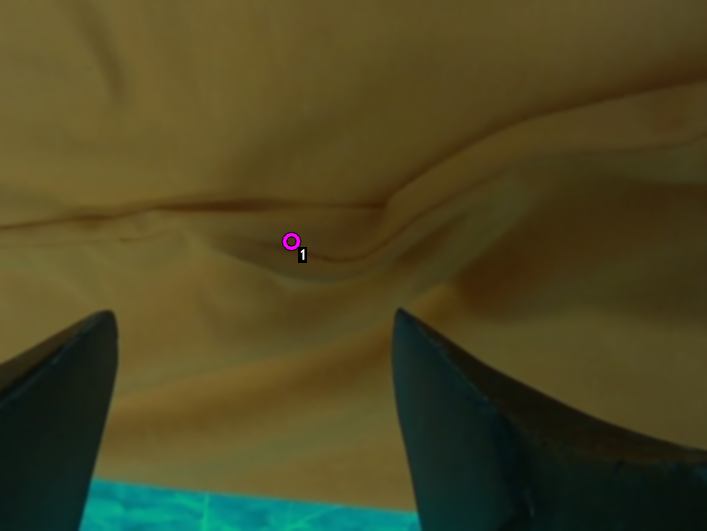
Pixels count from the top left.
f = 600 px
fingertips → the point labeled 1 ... 3.5 centimeters.
